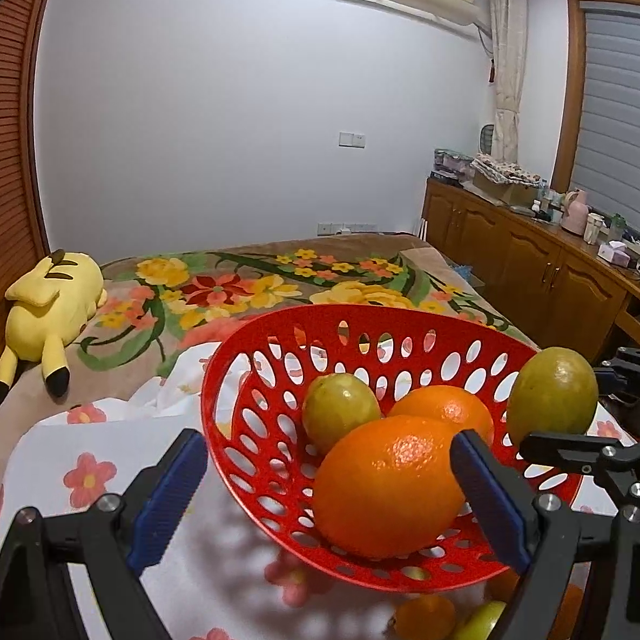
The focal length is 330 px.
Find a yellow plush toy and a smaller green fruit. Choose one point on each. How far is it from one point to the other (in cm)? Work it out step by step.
Yellow plush toy: at (47, 312), depth: about 57.1 cm
Smaller green fruit: at (339, 410), depth: about 22.8 cm
Gap in the image plane: about 68.4 cm
Depth gap = 57.1 - 22.8 = 34.3 cm
Straight-line distance = sqrt(gap in the image plane^2 + depth gap^2) = sqrt(68.4^2 + 34.3^2) = 76.5 cm
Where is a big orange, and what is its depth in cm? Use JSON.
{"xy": [388, 485], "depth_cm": 14.0}
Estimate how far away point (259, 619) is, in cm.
15.1
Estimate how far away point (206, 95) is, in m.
1.338
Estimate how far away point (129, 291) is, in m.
0.921
